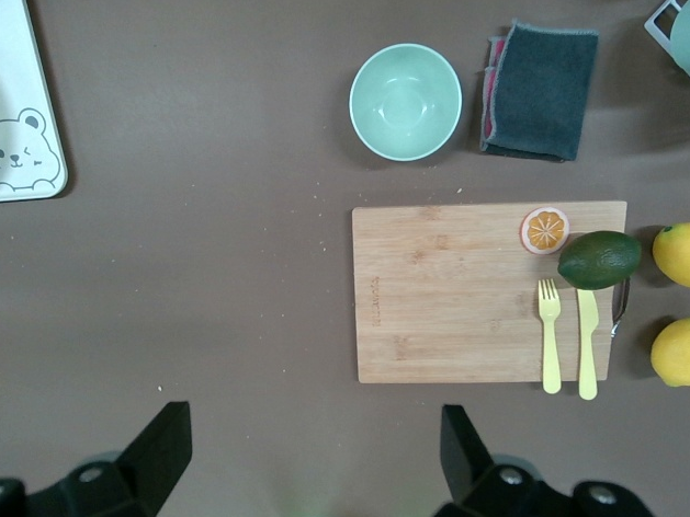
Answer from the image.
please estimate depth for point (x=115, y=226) ~56.6 cm
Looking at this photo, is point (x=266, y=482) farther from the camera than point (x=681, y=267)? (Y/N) Y
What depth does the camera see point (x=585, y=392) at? ~55.0 cm
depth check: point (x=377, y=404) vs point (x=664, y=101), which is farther point (x=377, y=404)
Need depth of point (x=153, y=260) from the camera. ~57.3 cm
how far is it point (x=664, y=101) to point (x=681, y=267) ~19.3 cm
